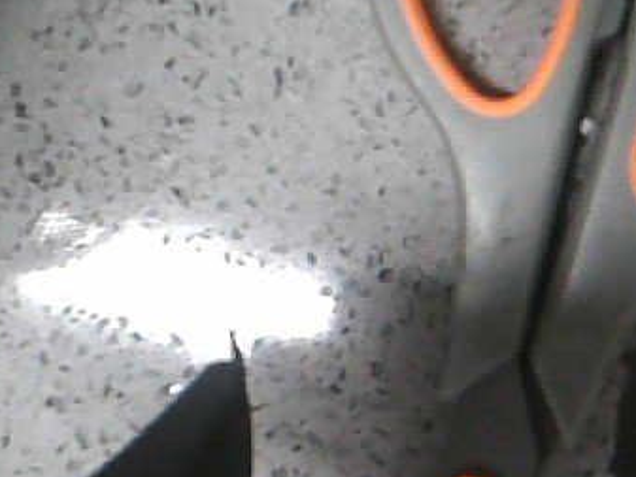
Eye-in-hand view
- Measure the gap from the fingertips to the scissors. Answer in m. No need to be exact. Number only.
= 0.04
